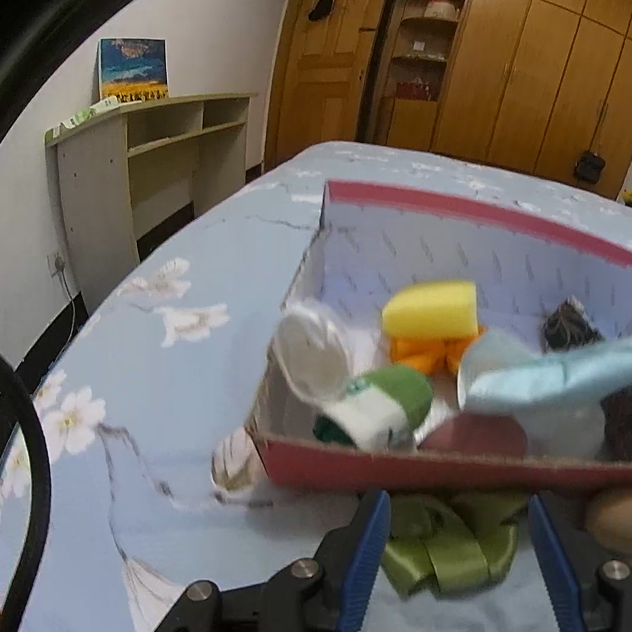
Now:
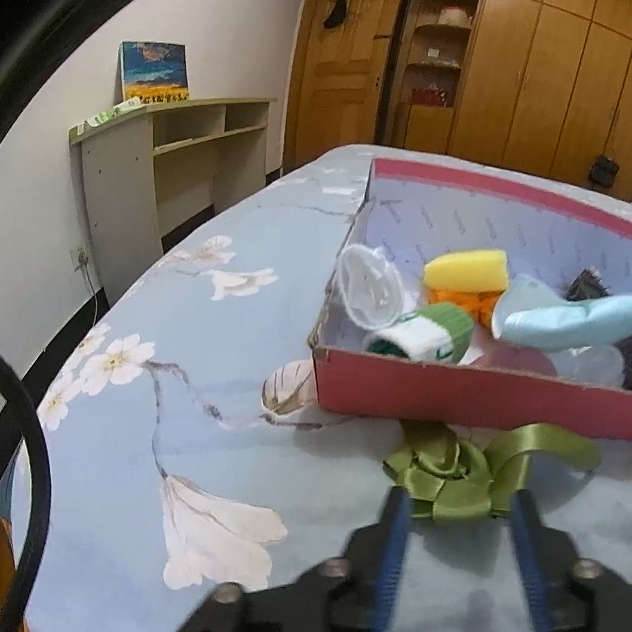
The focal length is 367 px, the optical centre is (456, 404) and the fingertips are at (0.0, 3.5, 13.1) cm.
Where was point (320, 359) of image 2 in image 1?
[261, 447]
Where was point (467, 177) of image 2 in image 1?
[435, 198]
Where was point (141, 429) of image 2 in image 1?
[97, 506]
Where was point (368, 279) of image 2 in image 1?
[310, 347]
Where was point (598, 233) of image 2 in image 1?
[582, 259]
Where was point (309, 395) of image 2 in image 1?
[259, 469]
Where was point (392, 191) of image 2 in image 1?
[350, 217]
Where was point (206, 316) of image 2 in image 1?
[155, 368]
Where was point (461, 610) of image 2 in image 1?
out of view
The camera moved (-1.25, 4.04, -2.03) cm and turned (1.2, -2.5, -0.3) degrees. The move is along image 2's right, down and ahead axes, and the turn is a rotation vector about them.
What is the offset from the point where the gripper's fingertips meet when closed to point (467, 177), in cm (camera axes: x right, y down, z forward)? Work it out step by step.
Match in image 1: (435, 198)
Lens distortion: too large to triangulate
Estimated depth ≈ 23.5 cm
Right of the camera ≈ 0.9 cm
Down from the camera ≈ -17.0 cm
Offset = (right, down, depth) - fingertips = (0.9, -17.0, 23.5) - (0.0, 3.5, 13.1) = (0.9, -20.5, 10.4) cm
Would the fingertips close on that exact spot? no
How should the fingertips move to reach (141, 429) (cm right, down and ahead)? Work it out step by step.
Match in image 1: (97, 506)
Lens distortion: too large to triangulate
Estimated depth ≈ 14.2 cm
Right of the camera ≈ -16.9 cm
Down from the camera ≈ 1.3 cm
Offset = (right, down, depth) - fingertips = (-16.9, 1.3, 14.2) - (0.0, 3.5, 13.1) = (-16.9, -2.2, 1.1) cm
Would the fingertips close on that exact spot? no
